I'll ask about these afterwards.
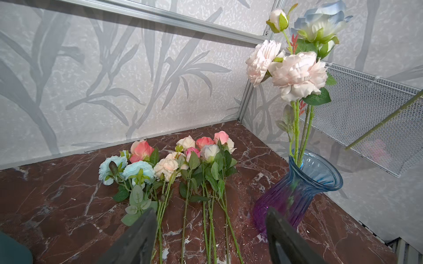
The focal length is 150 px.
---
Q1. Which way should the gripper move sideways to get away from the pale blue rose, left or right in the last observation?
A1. Right

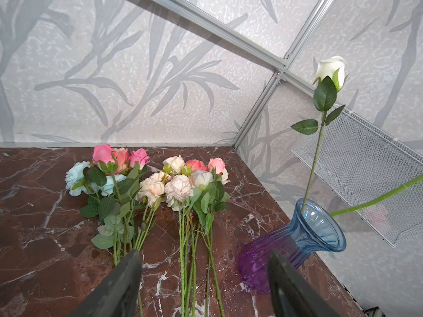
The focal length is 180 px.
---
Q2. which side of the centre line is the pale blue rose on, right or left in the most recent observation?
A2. Left

